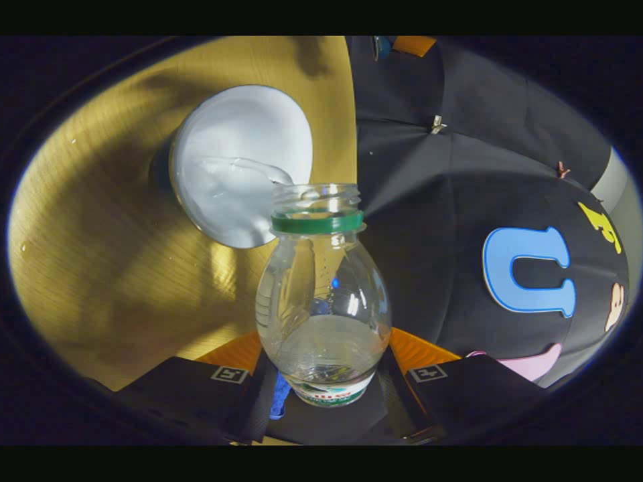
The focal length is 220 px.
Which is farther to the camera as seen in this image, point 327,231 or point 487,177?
point 487,177

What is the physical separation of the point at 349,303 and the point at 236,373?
2.38 inches

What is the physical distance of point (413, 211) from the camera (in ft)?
2.348

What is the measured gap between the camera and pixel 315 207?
83 millimetres

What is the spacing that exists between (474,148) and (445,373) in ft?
2.925

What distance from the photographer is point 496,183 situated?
57.5 centimetres

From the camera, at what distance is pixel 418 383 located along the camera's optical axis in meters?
0.063

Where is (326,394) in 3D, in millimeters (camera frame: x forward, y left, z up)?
(93, -3, -94)

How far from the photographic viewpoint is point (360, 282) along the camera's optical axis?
0.089 meters

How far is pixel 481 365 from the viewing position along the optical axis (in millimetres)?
63

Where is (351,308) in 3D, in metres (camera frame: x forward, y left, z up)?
(0.087, -0.013, -0.031)

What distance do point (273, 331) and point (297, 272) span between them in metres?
0.034

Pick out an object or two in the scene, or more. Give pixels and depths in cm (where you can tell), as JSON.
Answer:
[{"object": "bottle", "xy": [323, 302], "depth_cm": 8.6}, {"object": "teacup", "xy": [240, 167]}]

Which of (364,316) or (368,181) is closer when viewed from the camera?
(364,316)

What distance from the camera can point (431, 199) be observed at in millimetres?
697

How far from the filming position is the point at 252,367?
0.277 ft

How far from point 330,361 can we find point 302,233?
0.218 ft

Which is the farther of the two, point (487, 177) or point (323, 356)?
point (487, 177)
